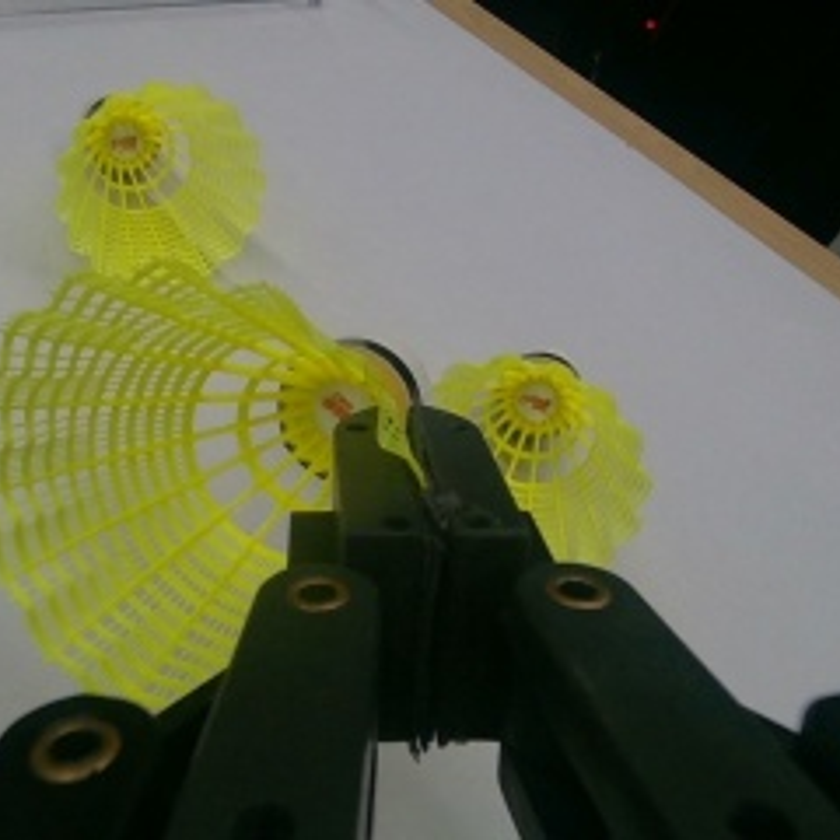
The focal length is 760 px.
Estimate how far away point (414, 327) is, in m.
0.269
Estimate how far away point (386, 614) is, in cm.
7.8
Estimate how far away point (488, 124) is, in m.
0.394
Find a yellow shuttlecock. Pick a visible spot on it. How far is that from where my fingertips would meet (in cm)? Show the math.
Where the fingertips would meet: at (394, 464), depth ≈ 11.2 cm
Yellow shuttlecock: at (159, 166), depth ≈ 24.8 cm
Forward = object depth - fingertip depth = 24.8 - 11.2 = 13.6 cm
Right of the fingertips ≈ -6.6 cm
Down from the fingertips ≈ -8.9 cm
Total distance = √(forward² + right² + down²) = √(13.6² + (-6.6)² + (-8.9)²) = 17.5 cm
